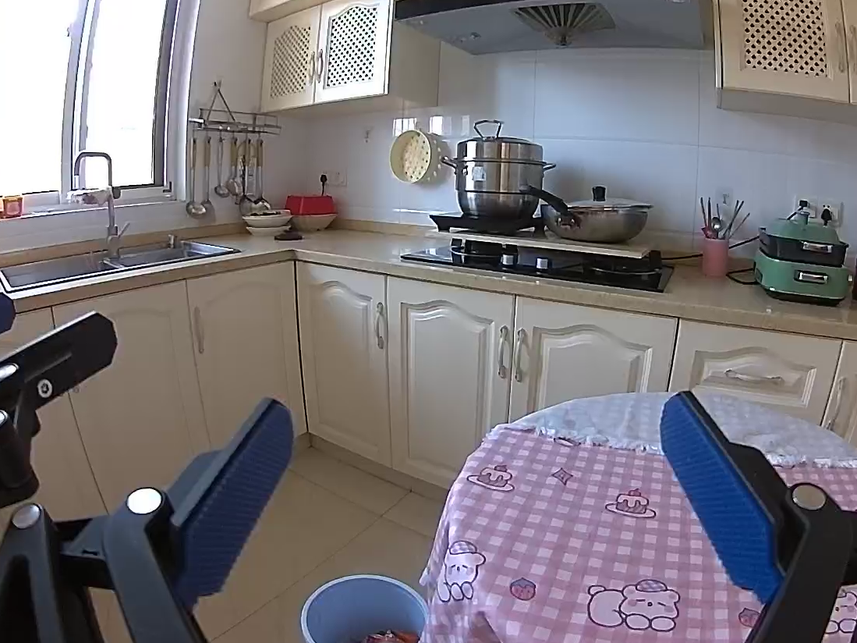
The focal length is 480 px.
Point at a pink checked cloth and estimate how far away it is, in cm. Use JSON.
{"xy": [588, 618], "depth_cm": 30.1}
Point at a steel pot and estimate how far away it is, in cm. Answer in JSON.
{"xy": [600, 219], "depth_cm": 125.8}
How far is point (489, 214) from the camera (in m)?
1.481
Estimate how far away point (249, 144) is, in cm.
194.4
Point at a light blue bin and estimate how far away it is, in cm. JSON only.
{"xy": [345, 611], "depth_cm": 78.4}
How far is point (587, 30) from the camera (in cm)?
137.8
